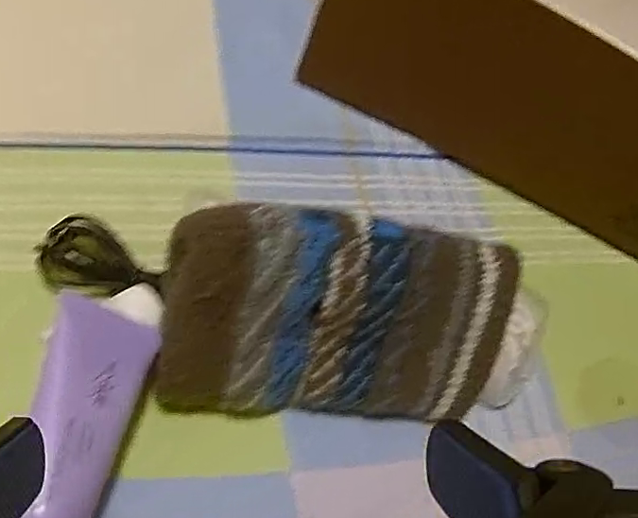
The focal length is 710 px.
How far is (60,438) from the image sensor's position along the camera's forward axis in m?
0.231

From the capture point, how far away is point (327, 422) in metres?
0.301

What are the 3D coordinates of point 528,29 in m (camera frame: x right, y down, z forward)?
(0.107, -0.114, 0.331)

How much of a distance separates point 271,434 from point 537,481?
19.9 cm

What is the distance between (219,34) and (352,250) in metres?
0.220

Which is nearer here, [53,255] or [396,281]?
[396,281]

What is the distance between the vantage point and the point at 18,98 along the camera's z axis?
1.135ft

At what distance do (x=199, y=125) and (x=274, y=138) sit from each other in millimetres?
42

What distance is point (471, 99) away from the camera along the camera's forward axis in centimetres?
37.8

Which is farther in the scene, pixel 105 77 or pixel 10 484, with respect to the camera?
pixel 105 77

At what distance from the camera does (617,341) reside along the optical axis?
1.241 ft

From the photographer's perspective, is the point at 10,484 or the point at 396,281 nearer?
the point at 10,484

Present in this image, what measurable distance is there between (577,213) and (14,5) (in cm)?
36.6

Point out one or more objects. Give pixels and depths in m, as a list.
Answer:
- purple tube (87, 418): 0.235 m
- striped pouch (337, 313): 0.267 m

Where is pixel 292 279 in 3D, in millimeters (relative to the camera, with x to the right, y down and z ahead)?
(-9, 7, 250)

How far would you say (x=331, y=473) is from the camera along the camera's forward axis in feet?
0.943

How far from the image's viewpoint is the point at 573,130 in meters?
0.367

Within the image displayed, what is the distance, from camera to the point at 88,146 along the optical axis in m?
0.344
